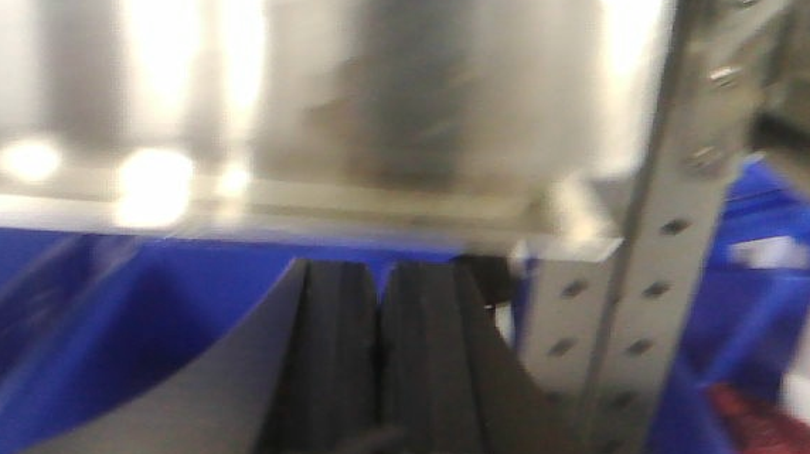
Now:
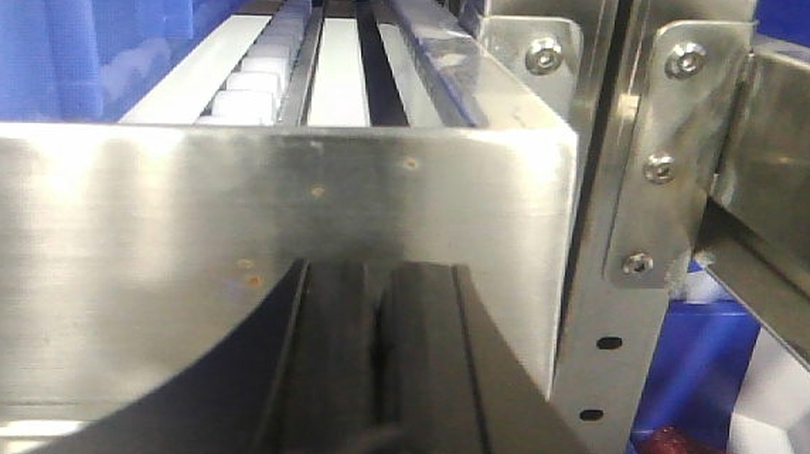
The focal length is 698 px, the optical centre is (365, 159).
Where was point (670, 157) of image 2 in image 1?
[735, 69]
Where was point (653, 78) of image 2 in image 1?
[723, 7]
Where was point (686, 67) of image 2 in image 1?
out of view
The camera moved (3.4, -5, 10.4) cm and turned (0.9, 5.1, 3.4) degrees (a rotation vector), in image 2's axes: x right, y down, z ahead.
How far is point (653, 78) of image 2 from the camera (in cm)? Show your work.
In image 1: (723, 7)
Lens distortion: small
Without the rotation = (723, 7) rotated by (-0.9, -5.1, -3.4) degrees = (638, 6)
Disparity in y = 6 − 78 = -72 px
Pixels from centre = 6 − 159 = -153 px
Depth = (focal length × move down − pixels from centre × move ahead) ÷ disparity = (698 × (-5) − (-153) × 10.4) ÷ (-72) = (-3490 − (-1591.2)) ÷ (-72) = -1898.8 ÷ (-72) = 26.4 cm
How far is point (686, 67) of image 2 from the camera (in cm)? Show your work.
In image 1: out of view, so can't triangulate
Depth by eye ≈ 26.9 cm
